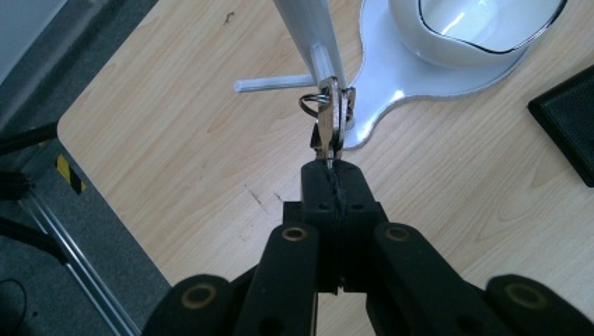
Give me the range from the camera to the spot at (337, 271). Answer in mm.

82 mm

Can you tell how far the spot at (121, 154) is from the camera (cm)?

38.7 cm

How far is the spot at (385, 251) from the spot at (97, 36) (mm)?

1471 mm

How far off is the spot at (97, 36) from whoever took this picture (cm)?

118.1 cm

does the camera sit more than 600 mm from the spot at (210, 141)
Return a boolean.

False

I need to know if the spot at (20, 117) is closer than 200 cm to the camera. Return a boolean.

True

